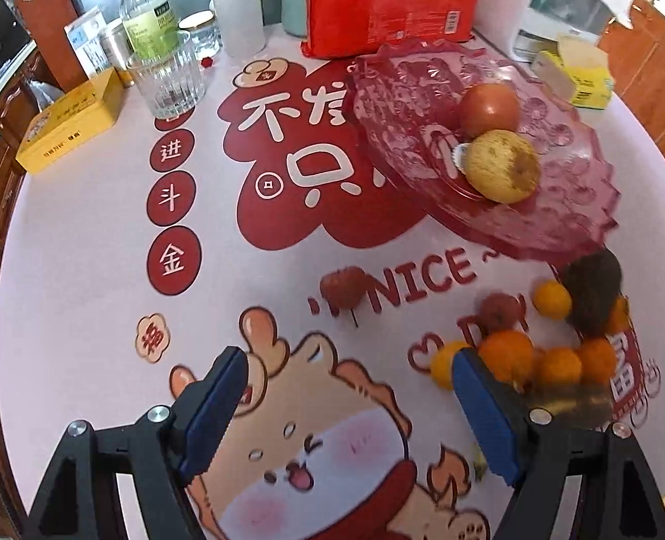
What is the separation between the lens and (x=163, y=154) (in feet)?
0.950

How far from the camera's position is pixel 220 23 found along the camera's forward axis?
0.302 m

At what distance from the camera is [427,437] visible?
19.5 cm

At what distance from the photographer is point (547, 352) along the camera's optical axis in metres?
0.196

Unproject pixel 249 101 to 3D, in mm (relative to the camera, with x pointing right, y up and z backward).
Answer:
(-98, 195, -317)

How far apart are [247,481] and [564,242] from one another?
294 millimetres

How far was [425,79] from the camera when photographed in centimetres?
28.4

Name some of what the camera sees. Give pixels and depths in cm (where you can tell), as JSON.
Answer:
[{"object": "dark avocado", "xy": [592, 289], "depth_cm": 18.9}, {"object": "pink glass fruit plate", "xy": [562, 210]}, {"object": "yellow apple", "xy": [501, 167], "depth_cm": 21.9}, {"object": "glass tumbler", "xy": [167, 78]}, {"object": "yellow box", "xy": [577, 73], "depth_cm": 30.5}, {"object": "red apple", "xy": [491, 108], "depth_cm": 24.1}]

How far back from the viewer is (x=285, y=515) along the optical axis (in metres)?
0.173

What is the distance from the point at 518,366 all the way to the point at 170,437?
203 millimetres

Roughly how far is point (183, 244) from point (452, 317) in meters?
0.231

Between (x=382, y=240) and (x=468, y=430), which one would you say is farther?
(x=382, y=240)

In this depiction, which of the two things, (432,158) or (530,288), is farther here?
(432,158)

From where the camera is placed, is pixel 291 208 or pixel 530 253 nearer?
pixel 530 253

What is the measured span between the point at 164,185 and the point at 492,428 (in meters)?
0.321

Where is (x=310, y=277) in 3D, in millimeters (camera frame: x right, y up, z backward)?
(-17, -5, -239)

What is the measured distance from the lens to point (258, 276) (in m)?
0.239

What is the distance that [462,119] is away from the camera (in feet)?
0.867
